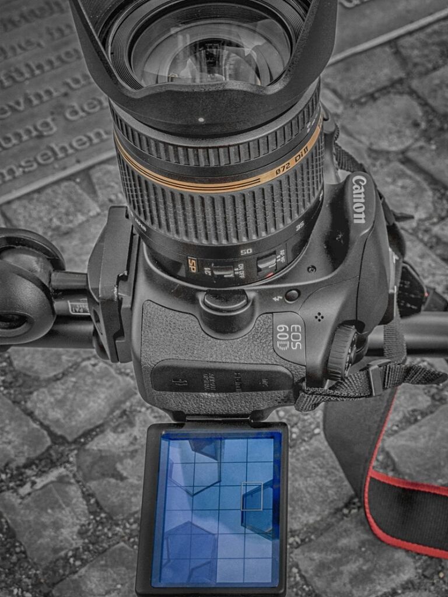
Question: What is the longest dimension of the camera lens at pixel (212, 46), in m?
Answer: 0.065 meters.

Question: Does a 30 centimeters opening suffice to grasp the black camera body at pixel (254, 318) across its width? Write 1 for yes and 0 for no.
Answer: 1

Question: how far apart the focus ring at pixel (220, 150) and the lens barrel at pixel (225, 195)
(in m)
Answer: 0.021 meters.

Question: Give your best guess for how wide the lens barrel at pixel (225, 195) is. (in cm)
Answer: 7.7 centimeters.

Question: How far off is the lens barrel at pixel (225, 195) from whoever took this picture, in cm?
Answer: 49.7 centimeters.

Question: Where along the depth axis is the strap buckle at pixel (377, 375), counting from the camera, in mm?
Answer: 546 millimeters.

